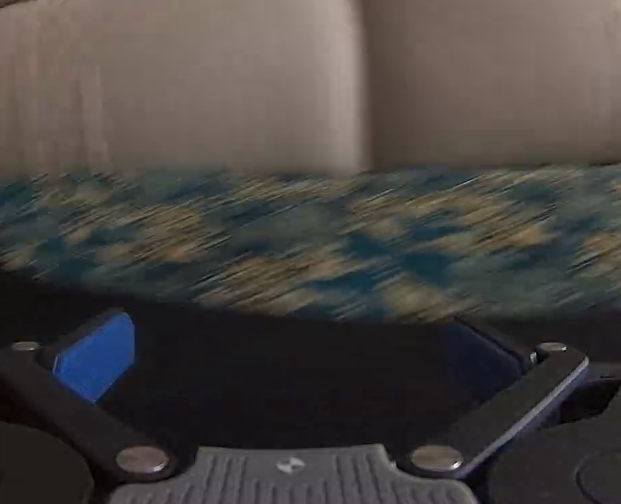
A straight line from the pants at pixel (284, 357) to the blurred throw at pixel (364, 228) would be 5.6 inches long.
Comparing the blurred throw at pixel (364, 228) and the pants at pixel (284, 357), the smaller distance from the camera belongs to the pants.
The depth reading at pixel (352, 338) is 9.4 inches.
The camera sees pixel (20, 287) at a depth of 10.4 inches.
